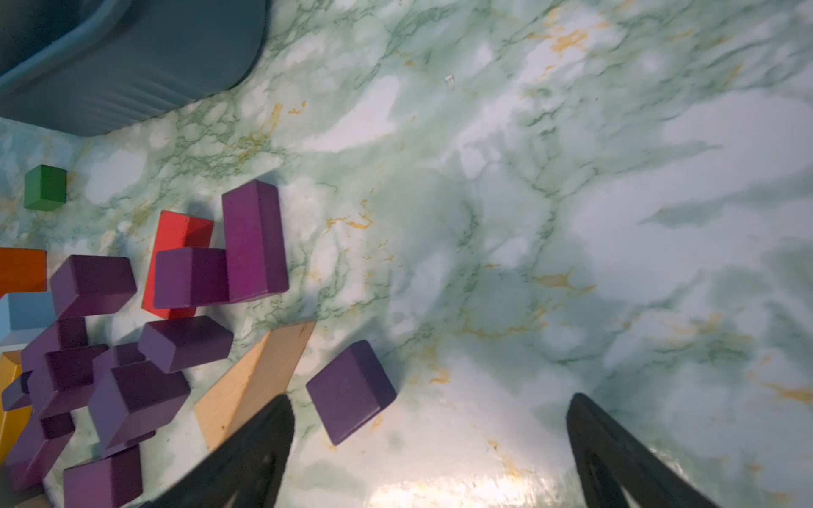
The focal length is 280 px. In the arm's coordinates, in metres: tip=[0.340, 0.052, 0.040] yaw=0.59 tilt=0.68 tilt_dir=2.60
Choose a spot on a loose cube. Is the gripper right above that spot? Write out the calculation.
Loose cube: at (350, 392)
Where the gripper would land: (447, 381)
Error right in the image ≈ -0.039 m
Error up in the image ≈ -0.004 m
Image right, in the arm's axes = (cos(yaw), sin(yaw)) = (cos(0.59), sin(0.59)) = (0.831, 0.556)
Image up, in the arm's axes = (-sin(yaw), cos(yaw)) = (-0.556, 0.831)
Move = error right × image right + error up × image up = -0.039 × (0.831, 0.556) + (-0.004) × (-0.556, 0.831) = (-0.030, -0.025) m
New position = tip + move = (0.340, 0.052) + (-0.030, -0.025) = (0.310, 0.027) m
Length of the move = √((-0.030)² + (-0.025)²) = 0.039 m
Lined up (within 0.02 m)? 0.039 ≥ 0.02, so no
